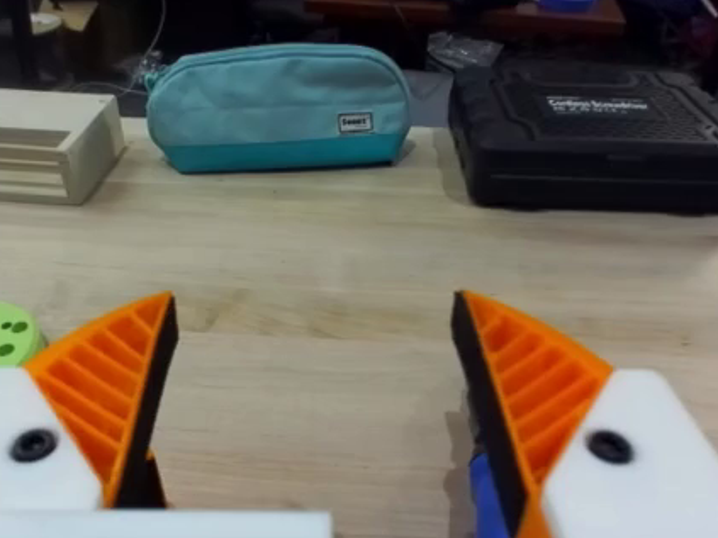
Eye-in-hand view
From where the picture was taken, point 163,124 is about 53.4 centimetres away.
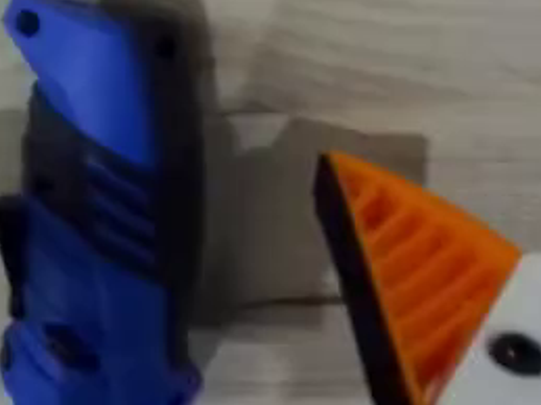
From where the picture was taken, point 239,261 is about 23.4 centimetres away.
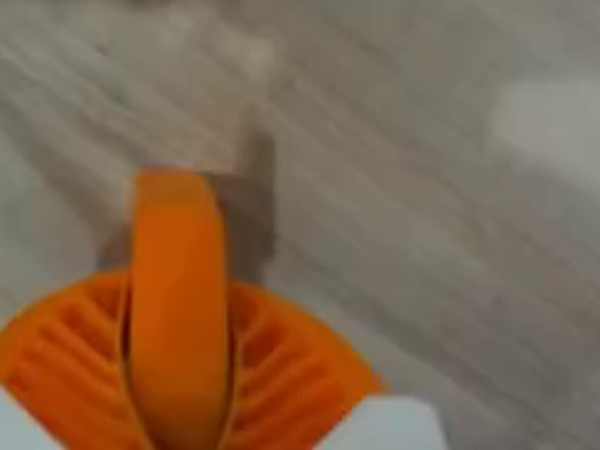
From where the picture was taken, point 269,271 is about 24.9 centimetres away.
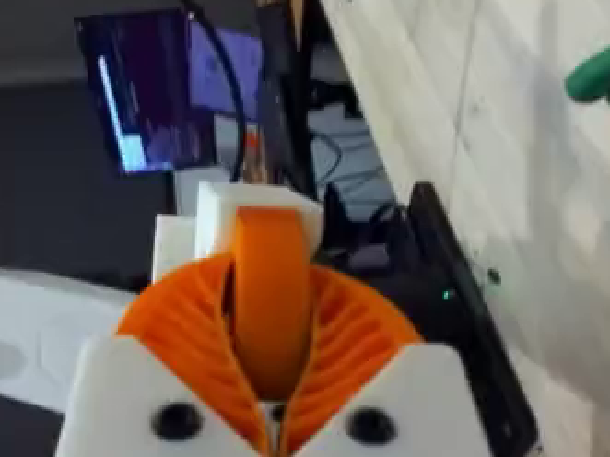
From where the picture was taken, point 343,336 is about 16.7 centimetres away.
